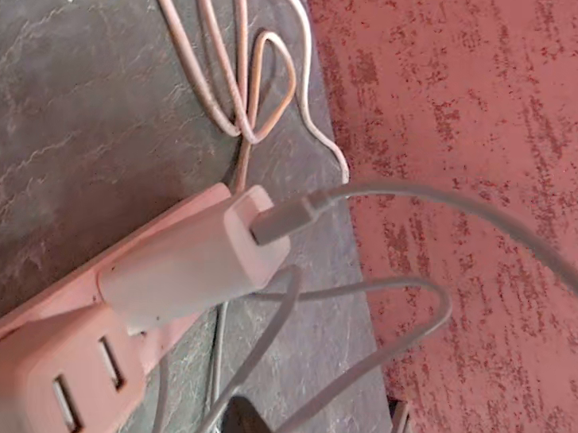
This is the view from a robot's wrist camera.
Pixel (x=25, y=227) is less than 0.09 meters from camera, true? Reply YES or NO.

NO

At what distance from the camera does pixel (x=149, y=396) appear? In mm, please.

approx. 272 millimeters

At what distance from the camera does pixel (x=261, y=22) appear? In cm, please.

approx. 49 centimeters

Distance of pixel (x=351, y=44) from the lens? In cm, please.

approx. 73 centimeters

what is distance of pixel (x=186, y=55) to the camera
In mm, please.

approx. 334 millimeters

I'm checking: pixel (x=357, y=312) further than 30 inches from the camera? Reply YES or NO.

NO

